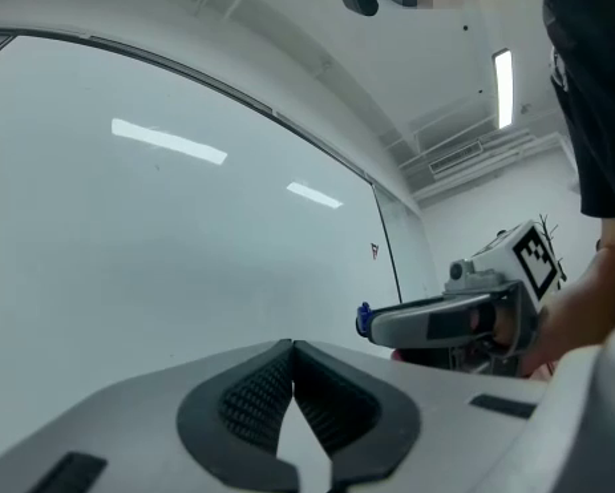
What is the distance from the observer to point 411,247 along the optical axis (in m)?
2.46

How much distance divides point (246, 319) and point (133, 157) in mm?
291

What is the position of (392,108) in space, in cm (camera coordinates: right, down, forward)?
(116.9, -184.4, 228.1)

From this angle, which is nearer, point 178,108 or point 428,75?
point 178,108

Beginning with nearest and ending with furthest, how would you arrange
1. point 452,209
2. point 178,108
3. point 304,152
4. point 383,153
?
point 178,108
point 304,152
point 383,153
point 452,209

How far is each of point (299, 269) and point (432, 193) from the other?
389.7 cm

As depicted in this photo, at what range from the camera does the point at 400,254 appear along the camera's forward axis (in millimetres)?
2100

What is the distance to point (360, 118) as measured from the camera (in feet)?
8.13

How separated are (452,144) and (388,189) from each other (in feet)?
6.15

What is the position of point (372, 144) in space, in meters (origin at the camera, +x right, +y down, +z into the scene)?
(0.895, -1.378, 2.486)

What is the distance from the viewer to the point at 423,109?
2.31 meters

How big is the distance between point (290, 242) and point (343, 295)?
19.3 centimetres

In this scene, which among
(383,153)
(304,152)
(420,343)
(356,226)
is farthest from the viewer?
(383,153)

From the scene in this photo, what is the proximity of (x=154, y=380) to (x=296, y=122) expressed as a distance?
1.50m

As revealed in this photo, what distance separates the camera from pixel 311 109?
1509mm

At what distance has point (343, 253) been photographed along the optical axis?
20.71 inches

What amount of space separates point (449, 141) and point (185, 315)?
4.11m

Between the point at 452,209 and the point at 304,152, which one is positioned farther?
the point at 452,209

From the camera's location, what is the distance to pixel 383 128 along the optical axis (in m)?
2.66

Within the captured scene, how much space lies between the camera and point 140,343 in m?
0.17

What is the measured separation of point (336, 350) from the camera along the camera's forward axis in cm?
9.6

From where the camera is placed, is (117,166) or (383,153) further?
(383,153)

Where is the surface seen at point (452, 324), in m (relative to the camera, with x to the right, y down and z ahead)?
(0.109, 0.059, 0.129)
